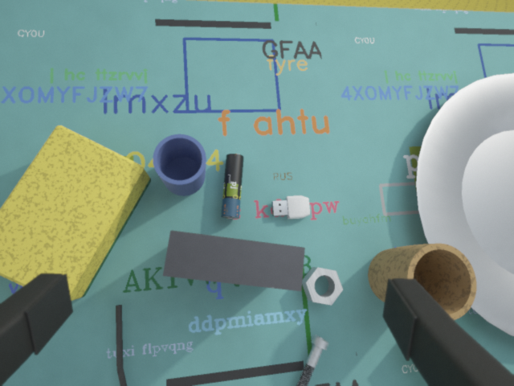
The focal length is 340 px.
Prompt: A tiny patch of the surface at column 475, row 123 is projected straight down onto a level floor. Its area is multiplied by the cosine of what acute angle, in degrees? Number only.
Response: 14

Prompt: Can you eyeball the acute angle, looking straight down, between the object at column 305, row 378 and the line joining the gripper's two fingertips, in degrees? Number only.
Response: 64

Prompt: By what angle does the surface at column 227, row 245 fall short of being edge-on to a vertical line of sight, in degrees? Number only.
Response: 90

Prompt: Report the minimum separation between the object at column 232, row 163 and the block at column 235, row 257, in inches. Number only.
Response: 0.7

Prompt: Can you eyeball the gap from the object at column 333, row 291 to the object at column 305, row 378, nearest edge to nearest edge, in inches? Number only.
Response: 0.9

